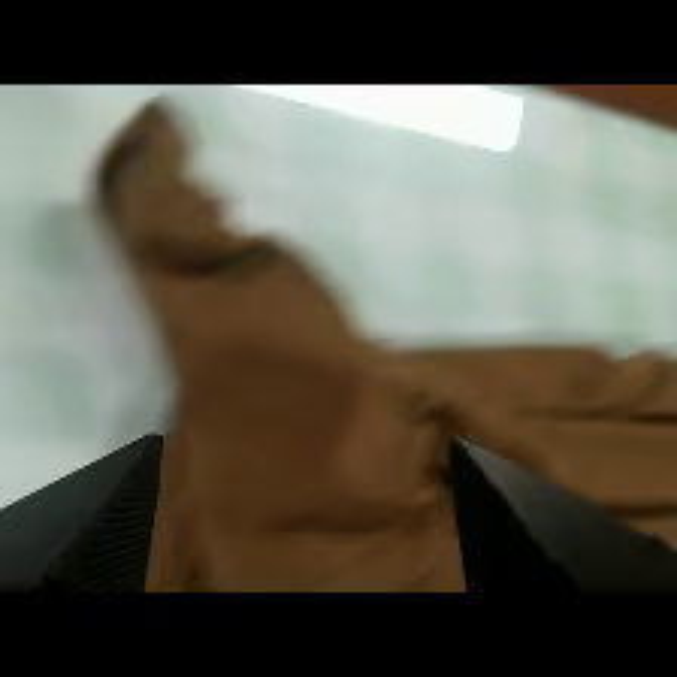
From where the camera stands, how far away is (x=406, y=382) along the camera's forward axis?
1.284 feet

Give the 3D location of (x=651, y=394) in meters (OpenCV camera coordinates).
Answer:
(0.225, 0.030, 0.486)

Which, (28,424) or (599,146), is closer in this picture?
(28,424)

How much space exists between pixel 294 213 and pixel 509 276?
0.151 meters

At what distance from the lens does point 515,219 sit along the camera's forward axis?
46.4 centimetres

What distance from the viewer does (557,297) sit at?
471 millimetres

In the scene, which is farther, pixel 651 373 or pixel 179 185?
pixel 651 373

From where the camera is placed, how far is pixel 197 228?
1.127 feet

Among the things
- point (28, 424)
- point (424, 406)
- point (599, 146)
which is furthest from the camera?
point (599, 146)

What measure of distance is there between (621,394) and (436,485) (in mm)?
164

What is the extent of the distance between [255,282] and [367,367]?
72 millimetres

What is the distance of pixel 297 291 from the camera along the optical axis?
36.6 cm

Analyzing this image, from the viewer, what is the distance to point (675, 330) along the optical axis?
0.523 meters

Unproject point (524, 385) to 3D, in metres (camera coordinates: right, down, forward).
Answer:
(0.127, 0.021, 0.443)

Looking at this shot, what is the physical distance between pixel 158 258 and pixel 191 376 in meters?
0.057

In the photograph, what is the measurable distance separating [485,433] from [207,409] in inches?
6.52

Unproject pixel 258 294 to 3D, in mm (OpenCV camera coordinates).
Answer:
(-28, -27, 355)

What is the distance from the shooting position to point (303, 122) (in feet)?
1.308

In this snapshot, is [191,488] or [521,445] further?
[521,445]

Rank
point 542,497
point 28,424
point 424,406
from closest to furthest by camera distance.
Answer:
1. point 542,497
2. point 28,424
3. point 424,406

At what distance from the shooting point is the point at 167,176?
1.107ft

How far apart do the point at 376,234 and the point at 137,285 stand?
14.1 cm

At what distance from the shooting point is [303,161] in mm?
394
